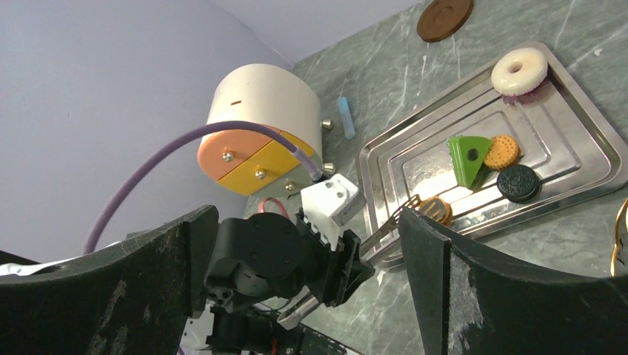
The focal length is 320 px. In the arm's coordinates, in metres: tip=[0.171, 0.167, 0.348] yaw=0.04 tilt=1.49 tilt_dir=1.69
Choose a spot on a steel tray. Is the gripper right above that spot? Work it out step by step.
Steel tray: pixel (574, 149)
Where the gripper would land: (533, 315)
Offset right in the picture ≈ 0.103 m
Offset up in the picture ≈ 0.172 m
Picture right, in the arm's axes = (cos(yaw), sin(yaw)) = (cos(0.04), sin(0.04)) = (0.999, 0.040)
Picture up, in the arm's axes = (-sin(yaw), cos(yaw)) = (-0.040, 0.999)
Move = offset right × picture right + offset up × picture up = 0.103 × (0.999, 0.040) + 0.172 × (-0.040, 0.999) = (0.096, 0.176) m
Goal = tip + move = (0.171, 0.167) + (0.096, 0.176) = (0.267, 0.343) m
Distance to move = √(0.096² + 0.176²) = 0.200 m
Lined up (within 0.02 m)? 0.200 ≥ 0.02, so no
